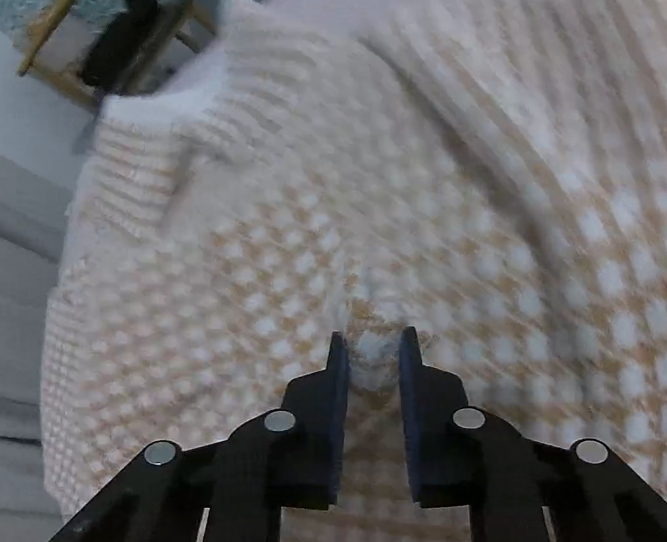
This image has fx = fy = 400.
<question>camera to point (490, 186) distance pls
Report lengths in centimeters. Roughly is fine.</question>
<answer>12 centimetres</answer>
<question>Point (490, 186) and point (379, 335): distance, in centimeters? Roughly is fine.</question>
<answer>6 centimetres</answer>
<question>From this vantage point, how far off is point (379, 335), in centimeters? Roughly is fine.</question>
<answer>13 centimetres</answer>
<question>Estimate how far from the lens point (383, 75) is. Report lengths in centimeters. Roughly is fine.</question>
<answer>15 centimetres</answer>
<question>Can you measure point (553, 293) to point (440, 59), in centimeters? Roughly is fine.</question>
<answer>9 centimetres</answer>
